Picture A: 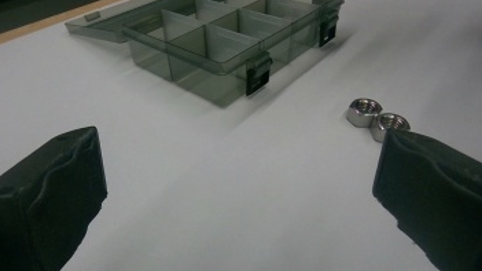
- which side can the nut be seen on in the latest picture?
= right
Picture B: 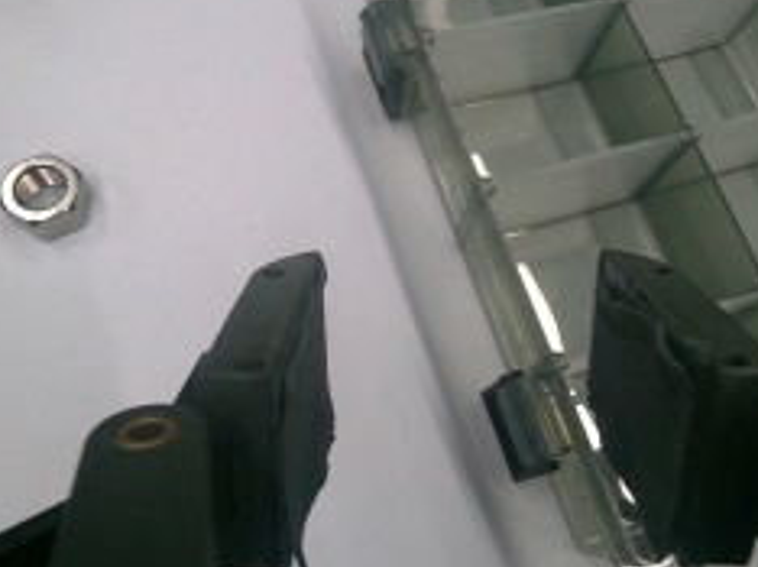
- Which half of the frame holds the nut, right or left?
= left
